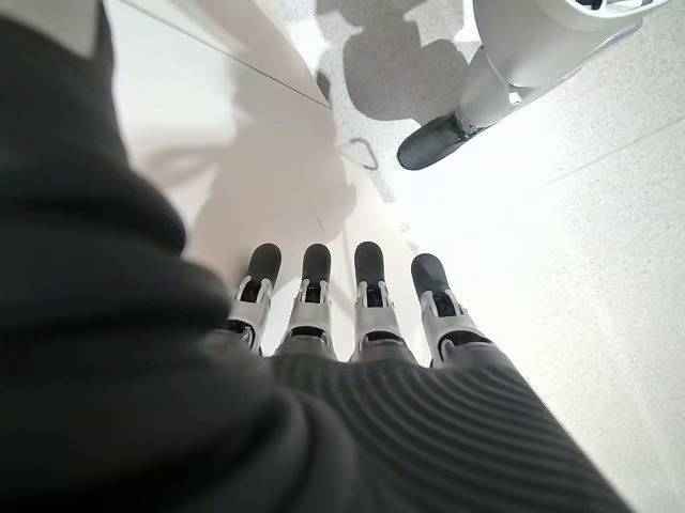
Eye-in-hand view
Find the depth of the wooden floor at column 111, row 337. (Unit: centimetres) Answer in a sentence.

I don't see any wooden floor in this image.

Compared with point column 582, row 387, is the pale floor at column 578, row 214 farther from the camera?

No

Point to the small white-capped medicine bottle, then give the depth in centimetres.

There isn't a small white-capped medicine bottle in this view.

Find the distance between point column 617, row 273 and the camera. (Unit: centimetres) Tell me briefly.

Depth: 53.8 cm.

